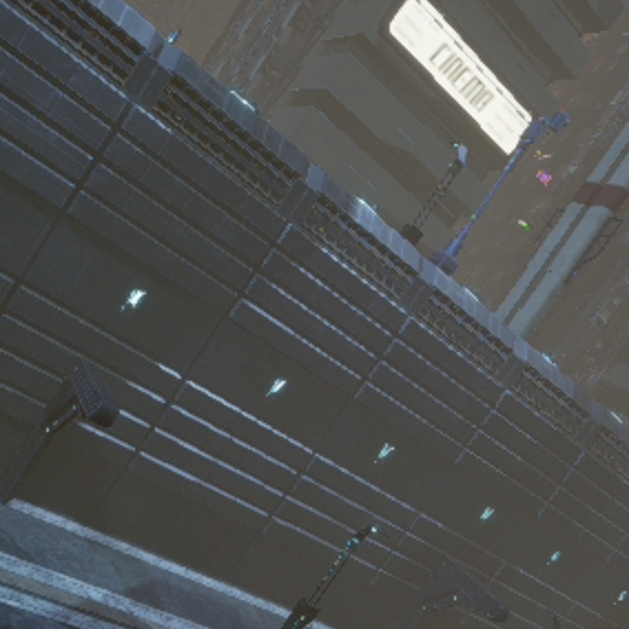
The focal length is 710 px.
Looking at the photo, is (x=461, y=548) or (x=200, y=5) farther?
(x=200, y=5)

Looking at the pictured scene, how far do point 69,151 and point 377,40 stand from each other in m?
20.7

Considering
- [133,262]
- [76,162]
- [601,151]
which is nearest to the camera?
[76,162]

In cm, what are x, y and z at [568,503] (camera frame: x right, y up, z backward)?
(1116, -858, -3268)

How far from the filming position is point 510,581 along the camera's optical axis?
32406 millimetres

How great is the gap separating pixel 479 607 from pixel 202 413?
13.7 metres

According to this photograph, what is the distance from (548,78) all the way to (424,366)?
23.3m

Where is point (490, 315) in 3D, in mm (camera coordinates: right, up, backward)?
(6760, -151, -28933)

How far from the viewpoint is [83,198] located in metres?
19.6

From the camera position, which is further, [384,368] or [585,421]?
[585,421]

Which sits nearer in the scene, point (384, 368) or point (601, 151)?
point (384, 368)

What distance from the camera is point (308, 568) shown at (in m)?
27.1

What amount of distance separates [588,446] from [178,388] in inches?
777

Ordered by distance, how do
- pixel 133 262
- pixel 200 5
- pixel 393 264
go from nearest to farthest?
pixel 133 262 < pixel 393 264 < pixel 200 5

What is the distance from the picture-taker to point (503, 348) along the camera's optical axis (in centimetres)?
2919

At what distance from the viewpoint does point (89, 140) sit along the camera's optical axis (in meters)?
19.3

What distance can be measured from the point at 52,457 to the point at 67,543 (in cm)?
273

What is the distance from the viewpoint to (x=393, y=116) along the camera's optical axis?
121 feet

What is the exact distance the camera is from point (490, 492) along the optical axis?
30570 mm

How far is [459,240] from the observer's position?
2795cm

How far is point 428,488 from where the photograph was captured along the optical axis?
28884 millimetres

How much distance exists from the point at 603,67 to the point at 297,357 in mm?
44223

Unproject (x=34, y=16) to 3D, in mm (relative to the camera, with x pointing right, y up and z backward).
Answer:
(-7421, 7788, -18502)
